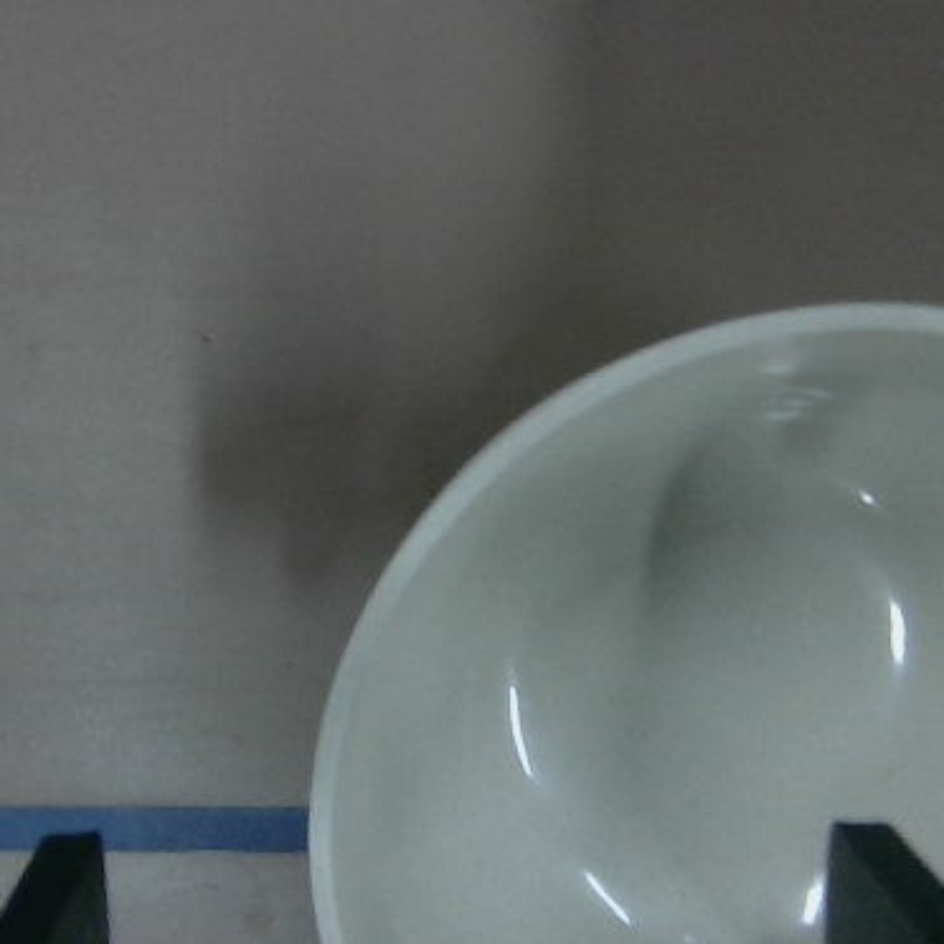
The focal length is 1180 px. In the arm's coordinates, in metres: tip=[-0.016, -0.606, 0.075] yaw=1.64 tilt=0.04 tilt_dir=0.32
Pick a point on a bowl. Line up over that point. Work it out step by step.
Bowl: pixel (813, 567)
Going straight down, the gripper lands at: (429, 668)
Error right in the image ~ 0.073 m
Error up in the image ~ 0.019 m
Image right, in the arm's axes = (cos(yaw), sin(yaw)) = (cos(1.64), sin(1.64)) = (-0.069, 0.998)
Image up, in the arm's axes = (-sin(yaw), cos(yaw)) = (-0.998, -0.069)
Move = error right * image right + error up * image up = 0.073 * (-0.069, 0.998) + 0.019 * (-0.998, -0.069) = (-0.024, 0.072) m
Goal = tip + move = (-0.016, -0.606) + (-0.024, 0.072) = (-0.040, -0.534) m
Length of the move = sqrt((-0.024)**2 + 0.072**2) = 0.076 m
Already lined up (within 0.02 m)? 0.076 >= 0.02, so no
